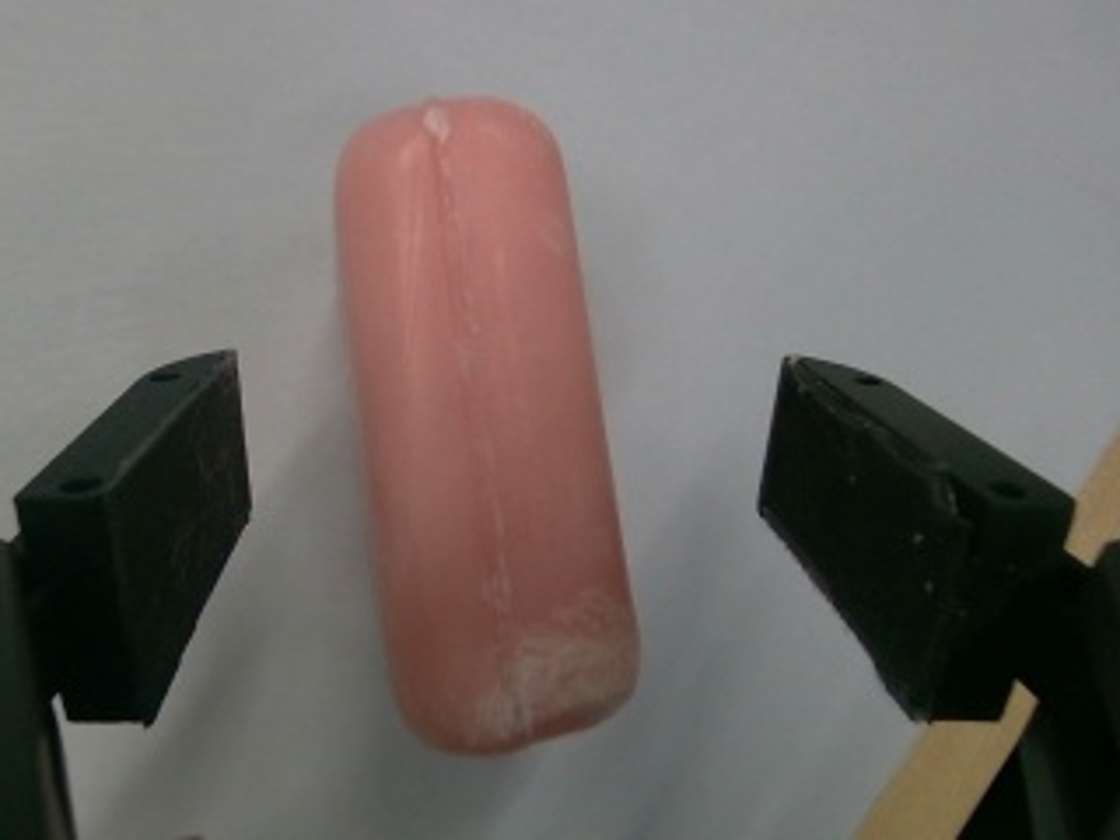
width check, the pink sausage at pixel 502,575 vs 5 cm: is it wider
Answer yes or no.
no
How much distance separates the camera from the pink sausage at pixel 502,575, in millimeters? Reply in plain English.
From where the picture was taken, the pink sausage at pixel 502,575 is about 83 mm away.
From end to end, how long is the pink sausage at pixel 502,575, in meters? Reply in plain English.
The longest measurement of the pink sausage at pixel 502,575 is around 0.08 m.
